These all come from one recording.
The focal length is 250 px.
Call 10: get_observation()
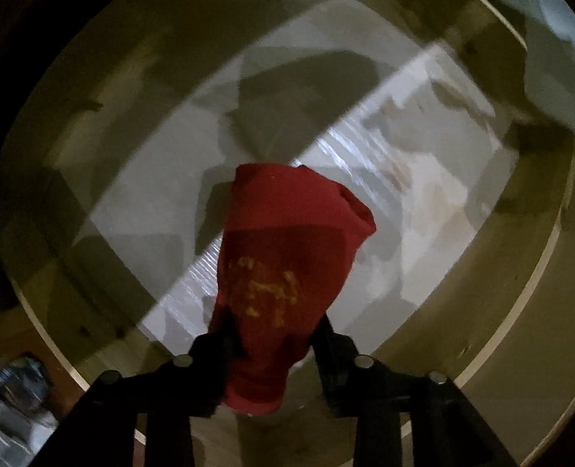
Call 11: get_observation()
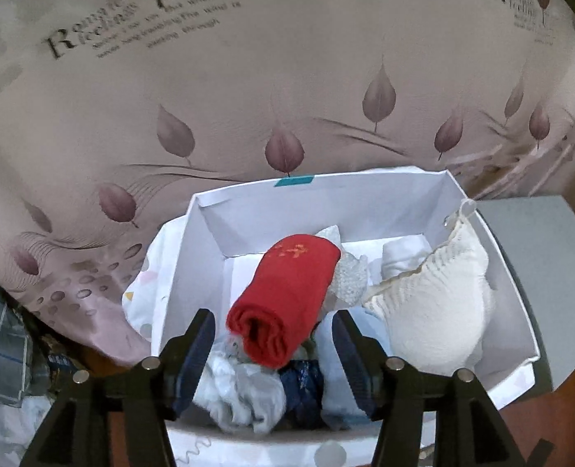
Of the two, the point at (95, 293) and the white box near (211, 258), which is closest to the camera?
The white box near (211, 258) sits closer.

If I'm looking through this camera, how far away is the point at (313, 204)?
Estimated at 27.5 centimetres.

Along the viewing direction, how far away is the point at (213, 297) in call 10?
Close to 15.1 centimetres.

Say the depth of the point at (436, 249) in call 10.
Depth: 15.2 centimetres.

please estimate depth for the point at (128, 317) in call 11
Around 39.1 centimetres.

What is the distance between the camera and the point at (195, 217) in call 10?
14.8 centimetres, roughly.

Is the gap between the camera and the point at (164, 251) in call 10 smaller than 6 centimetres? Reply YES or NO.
NO.

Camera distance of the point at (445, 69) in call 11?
Looks like 25.6 centimetres.

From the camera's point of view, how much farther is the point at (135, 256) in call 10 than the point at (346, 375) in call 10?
About 7.7 centimetres further away.

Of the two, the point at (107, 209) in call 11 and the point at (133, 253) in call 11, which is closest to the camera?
It looks like the point at (107, 209) in call 11 is nearer.

